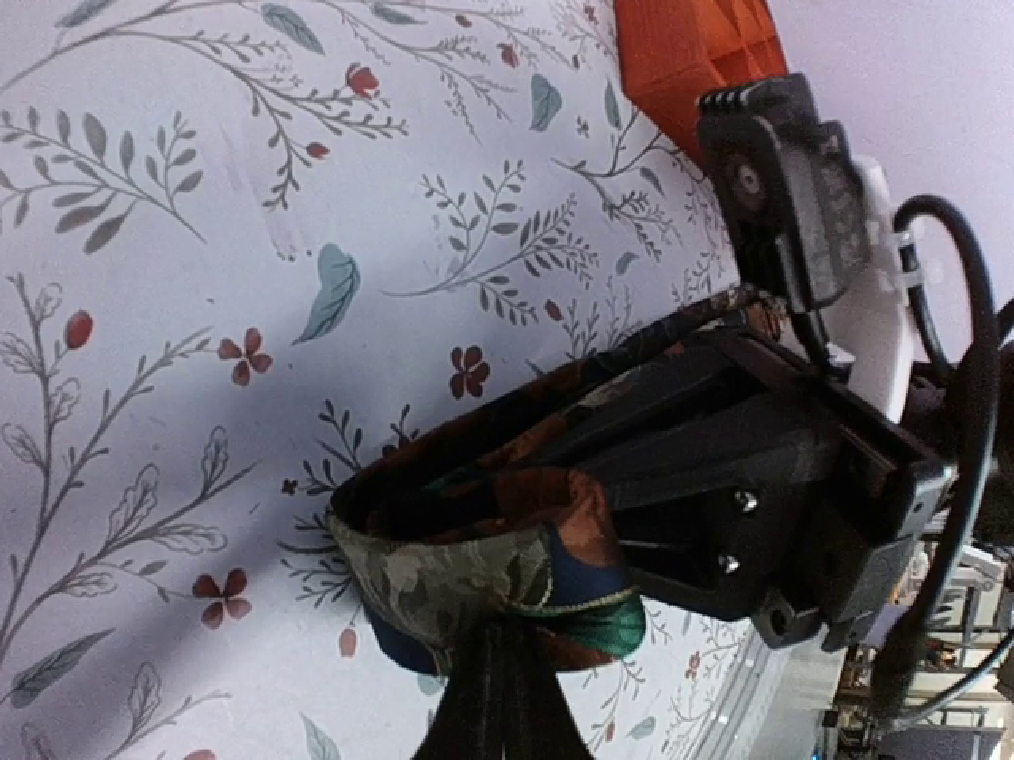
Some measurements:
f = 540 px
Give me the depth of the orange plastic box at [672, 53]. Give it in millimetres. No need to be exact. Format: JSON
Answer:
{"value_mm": 236}
